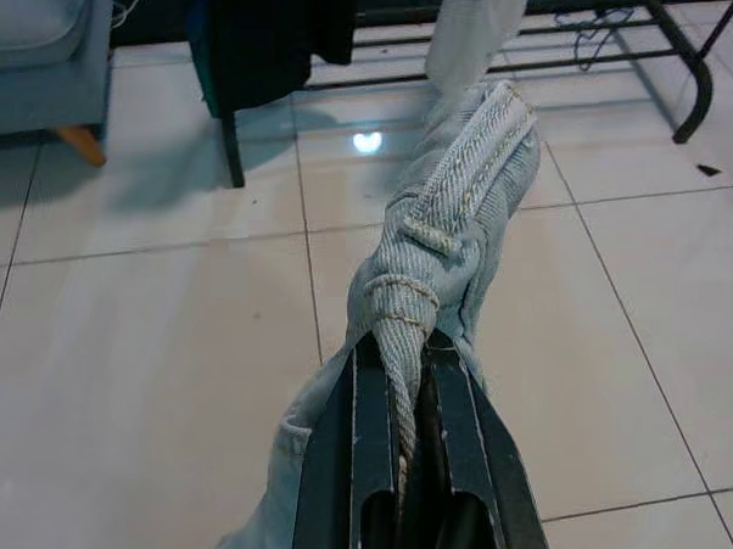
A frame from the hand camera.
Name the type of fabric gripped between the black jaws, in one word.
Denim
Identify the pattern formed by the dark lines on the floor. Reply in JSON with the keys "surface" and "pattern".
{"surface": "floor", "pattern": "grid of tile joints"}
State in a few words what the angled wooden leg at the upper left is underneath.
The blue-grey upholstered seat
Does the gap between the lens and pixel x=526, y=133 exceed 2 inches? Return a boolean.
True
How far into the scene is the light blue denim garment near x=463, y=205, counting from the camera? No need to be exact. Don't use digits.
Four inches.
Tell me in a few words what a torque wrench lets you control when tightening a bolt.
How much turning force is applied
